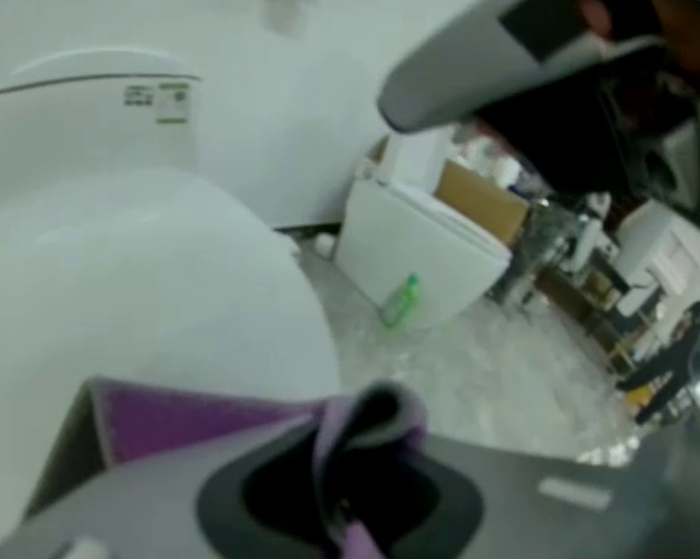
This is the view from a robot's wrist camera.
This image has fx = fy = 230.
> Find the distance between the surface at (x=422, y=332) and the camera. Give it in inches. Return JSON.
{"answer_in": 37.5}
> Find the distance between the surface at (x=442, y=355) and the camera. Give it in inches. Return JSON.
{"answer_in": 35.1}
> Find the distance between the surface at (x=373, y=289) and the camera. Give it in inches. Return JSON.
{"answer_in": 37.7}
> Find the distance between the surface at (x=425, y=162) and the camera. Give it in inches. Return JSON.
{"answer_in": 39.2}
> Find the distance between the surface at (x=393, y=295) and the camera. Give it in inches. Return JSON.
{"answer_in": 34.8}
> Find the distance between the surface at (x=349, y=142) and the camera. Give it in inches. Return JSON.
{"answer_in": 40.2}
